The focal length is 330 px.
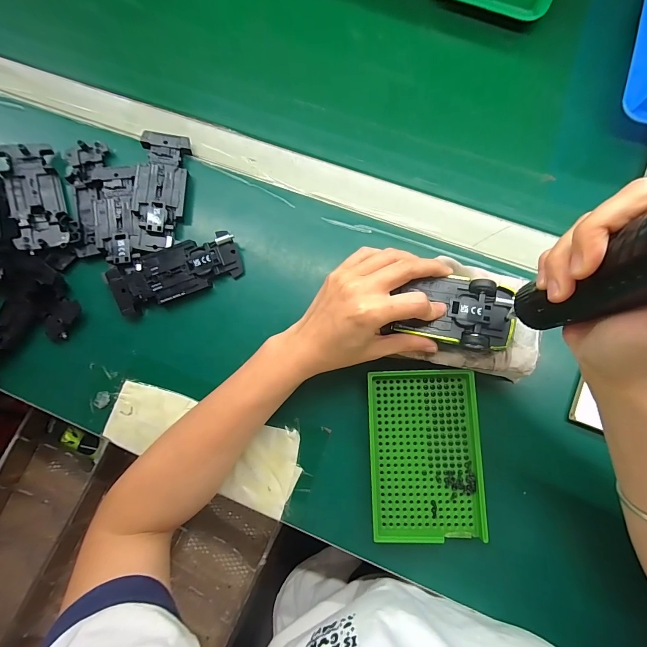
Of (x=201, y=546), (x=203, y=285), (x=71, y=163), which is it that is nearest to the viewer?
(x=203, y=285)

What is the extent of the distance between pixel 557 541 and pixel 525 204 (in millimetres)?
302

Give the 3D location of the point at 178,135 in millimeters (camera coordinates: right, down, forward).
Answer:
(-149, -196, 363)

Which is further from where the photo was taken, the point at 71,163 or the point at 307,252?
the point at 71,163

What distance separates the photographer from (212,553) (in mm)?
516

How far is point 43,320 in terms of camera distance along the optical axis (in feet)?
1.120

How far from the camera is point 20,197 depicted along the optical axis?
36.0 centimetres

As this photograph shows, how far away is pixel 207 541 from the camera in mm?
519

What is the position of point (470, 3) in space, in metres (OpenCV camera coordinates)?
(0.158, -0.339, 0.357)

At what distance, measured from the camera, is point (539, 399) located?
0.281 m

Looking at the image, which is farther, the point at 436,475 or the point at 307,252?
the point at 307,252

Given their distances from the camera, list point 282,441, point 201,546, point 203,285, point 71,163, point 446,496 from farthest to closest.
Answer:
1. point 201,546
2. point 71,163
3. point 203,285
4. point 282,441
5. point 446,496

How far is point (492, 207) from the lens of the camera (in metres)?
0.320

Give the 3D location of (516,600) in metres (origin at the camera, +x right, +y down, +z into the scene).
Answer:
(0.157, 0.225, 0.242)

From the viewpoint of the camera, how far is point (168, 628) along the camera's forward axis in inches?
7.47

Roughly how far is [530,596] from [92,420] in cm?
41.8

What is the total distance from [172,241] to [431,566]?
394 mm

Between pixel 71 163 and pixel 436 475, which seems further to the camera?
pixel 71 163

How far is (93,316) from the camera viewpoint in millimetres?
343

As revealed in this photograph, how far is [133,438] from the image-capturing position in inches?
12.45

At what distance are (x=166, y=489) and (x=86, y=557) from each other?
0.075 m

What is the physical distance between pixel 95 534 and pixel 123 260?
0.240 metres

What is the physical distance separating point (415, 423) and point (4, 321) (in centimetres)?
41.7
